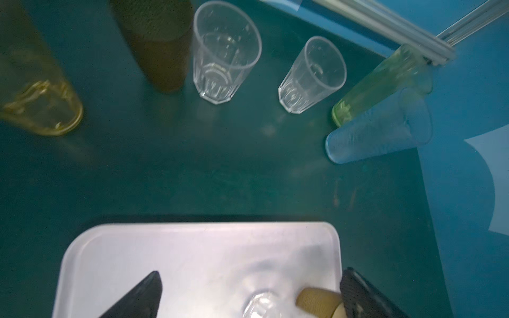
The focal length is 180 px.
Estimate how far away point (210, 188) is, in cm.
25.9
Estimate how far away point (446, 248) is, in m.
0.461
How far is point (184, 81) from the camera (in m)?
0.271
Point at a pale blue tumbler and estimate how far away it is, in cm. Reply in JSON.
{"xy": [395, 127], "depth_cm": 25.1}
